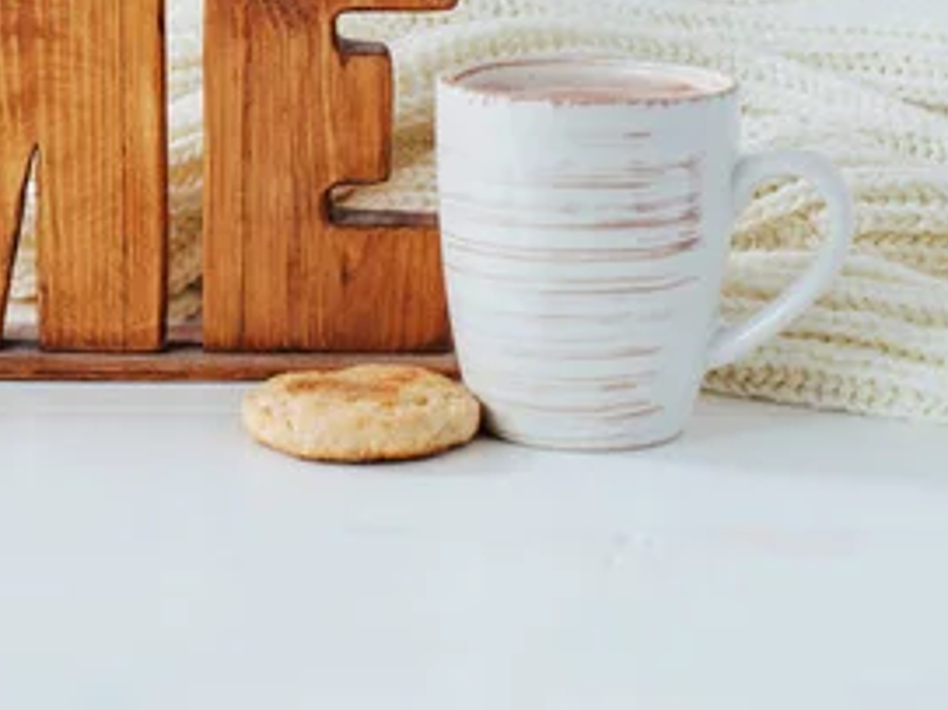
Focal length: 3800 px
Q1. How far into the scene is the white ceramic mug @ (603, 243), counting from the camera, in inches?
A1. 39.9

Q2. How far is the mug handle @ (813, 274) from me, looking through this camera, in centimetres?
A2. 104.0

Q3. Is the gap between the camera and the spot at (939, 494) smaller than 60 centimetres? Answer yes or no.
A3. No.

